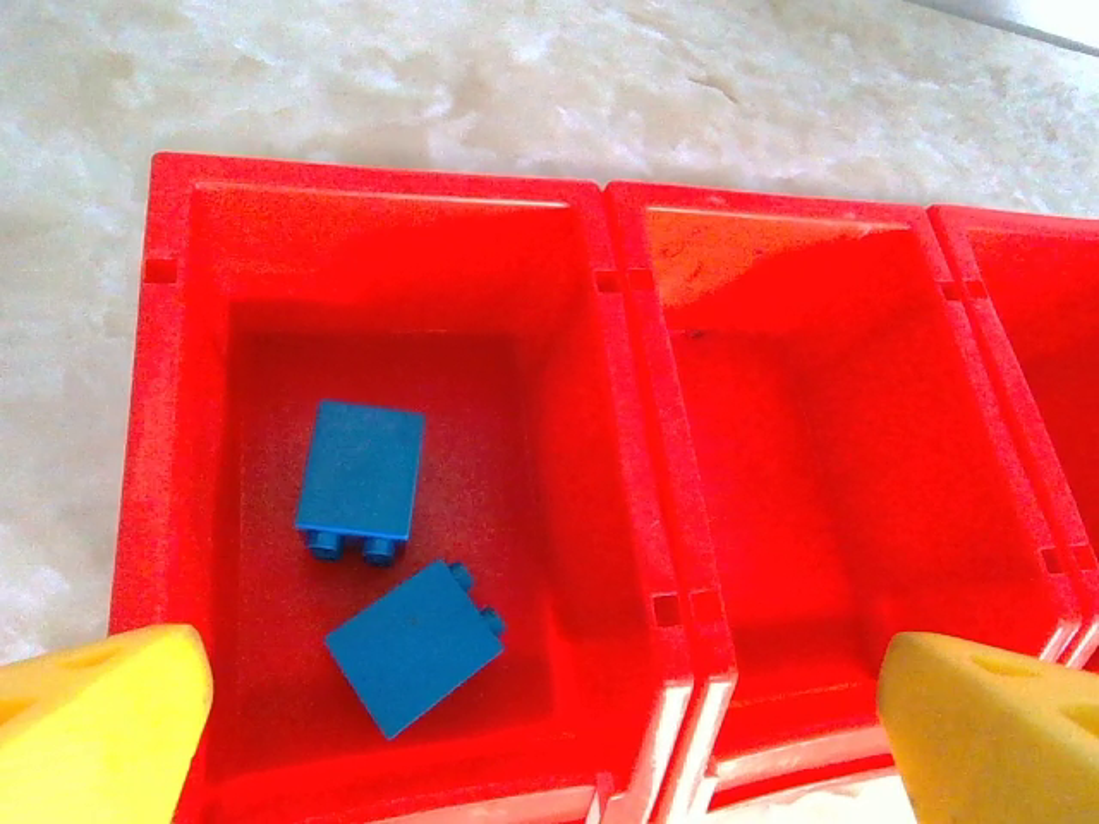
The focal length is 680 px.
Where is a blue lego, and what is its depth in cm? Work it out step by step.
Position in the image: (421, 639)
Edge pixels: (355, 690), (476, 606)
Span in pixels = sqrt((476 - 355)^2 + (690 - 606)^2) = 147 px
Physical span ≈ 3.9 cm
Depth = focal length * physical span / span in pixels = 680 * 3.9 / 147 = 18.0 cm
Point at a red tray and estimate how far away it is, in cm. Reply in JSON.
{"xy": [455, 299], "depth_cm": 23.3}
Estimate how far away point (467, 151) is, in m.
0.291
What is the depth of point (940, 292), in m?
0.217
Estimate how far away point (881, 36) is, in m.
0.398
